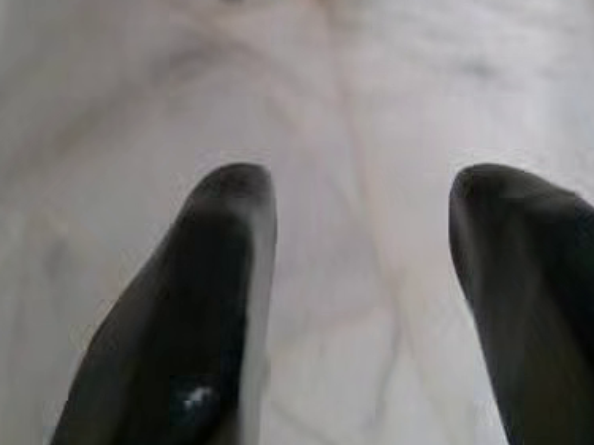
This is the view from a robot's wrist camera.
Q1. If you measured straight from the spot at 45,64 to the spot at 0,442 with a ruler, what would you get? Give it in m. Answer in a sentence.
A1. I get 0.437 m.

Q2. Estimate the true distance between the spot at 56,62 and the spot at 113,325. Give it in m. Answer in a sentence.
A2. The distance is about 0.796 m.

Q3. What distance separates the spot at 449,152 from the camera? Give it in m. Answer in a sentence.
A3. Its depth is about 0.760 m.

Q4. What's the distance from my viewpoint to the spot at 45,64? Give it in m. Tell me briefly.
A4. About 0.777 m from the camera.

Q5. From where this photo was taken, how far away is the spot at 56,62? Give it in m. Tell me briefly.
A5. 0.777 m.

